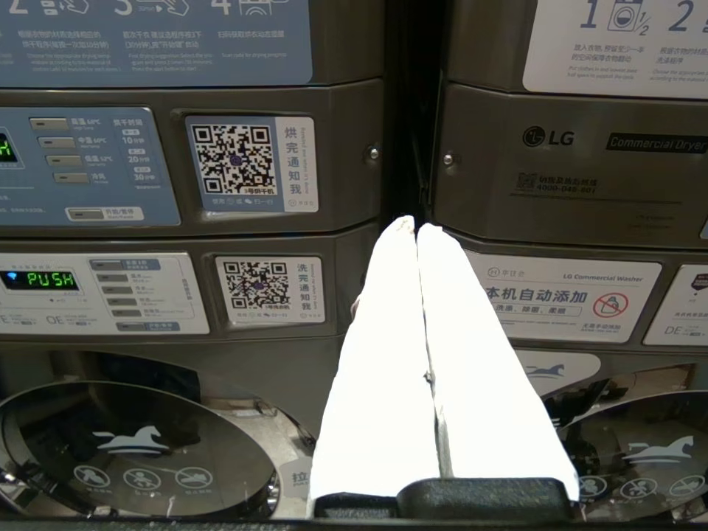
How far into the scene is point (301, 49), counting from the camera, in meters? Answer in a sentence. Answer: Measured from the camera, point (301, 49) is 0.353m away.
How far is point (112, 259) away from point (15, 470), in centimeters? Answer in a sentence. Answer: Going straight from point (112, 259) to point (15, 470) covers 52.1cm.
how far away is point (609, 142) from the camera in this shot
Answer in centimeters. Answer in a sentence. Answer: From the lens, point (609, 142) is about 37.4cm away.
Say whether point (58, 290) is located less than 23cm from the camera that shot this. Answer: No.
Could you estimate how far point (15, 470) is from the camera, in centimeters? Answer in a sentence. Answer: From the lens, point (15, 470) is about 75.6cm away.
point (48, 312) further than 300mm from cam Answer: Yes.
